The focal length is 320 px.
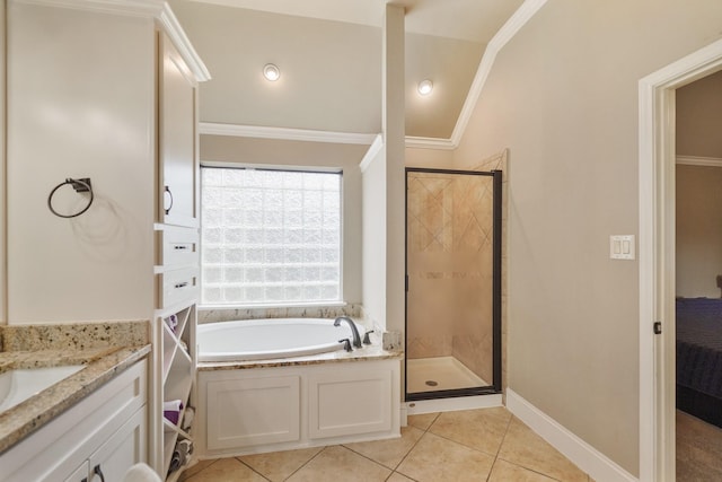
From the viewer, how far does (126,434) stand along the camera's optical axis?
3.84ft

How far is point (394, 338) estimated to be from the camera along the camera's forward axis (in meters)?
2.10

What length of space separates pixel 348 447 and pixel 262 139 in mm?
2611

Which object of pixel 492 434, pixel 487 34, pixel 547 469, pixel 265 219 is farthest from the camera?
pixel 265 219

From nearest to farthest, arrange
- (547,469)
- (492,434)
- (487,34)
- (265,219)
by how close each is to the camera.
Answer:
(547,469) → (492,434) → (487,34) → (265,219)

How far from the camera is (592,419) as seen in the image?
5.62ft

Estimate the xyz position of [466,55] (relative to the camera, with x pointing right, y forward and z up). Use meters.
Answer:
(0.89, 2.66, 1.55)

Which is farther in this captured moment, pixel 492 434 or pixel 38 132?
pixel 492 434

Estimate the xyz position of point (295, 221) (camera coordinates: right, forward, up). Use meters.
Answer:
(-0.65, 3.14, 0.19)

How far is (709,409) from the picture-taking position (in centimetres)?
212

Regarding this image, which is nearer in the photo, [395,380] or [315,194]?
[395,380]

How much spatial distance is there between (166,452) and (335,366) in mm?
924

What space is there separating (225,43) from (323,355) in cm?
239

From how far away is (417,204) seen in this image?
3111 millimetres

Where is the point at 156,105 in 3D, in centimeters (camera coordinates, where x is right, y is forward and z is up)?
(-87, 135, 58)

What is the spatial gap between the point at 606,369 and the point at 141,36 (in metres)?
2.66

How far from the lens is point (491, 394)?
8.04 ft

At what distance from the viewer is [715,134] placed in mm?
2891

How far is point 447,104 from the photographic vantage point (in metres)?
2.99

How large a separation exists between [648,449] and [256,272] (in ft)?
9.50

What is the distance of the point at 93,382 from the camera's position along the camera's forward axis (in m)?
0.98

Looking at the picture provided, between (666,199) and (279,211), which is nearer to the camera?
(666,199)

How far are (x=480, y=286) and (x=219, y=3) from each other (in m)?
2.95
